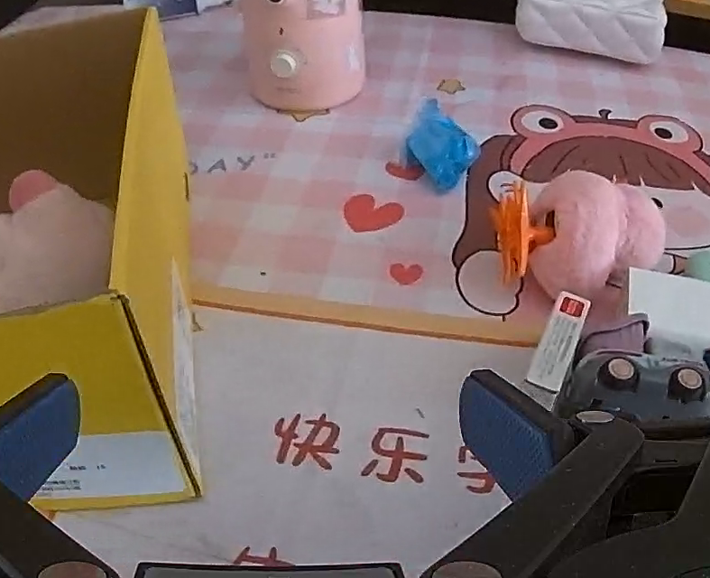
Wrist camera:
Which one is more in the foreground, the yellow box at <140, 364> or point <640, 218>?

yellow box at <140, 364>

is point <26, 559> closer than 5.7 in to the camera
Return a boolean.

True

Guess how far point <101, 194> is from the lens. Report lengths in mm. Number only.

383

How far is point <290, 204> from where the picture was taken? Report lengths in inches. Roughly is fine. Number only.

15

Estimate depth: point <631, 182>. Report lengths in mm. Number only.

394

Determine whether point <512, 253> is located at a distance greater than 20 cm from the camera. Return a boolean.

True

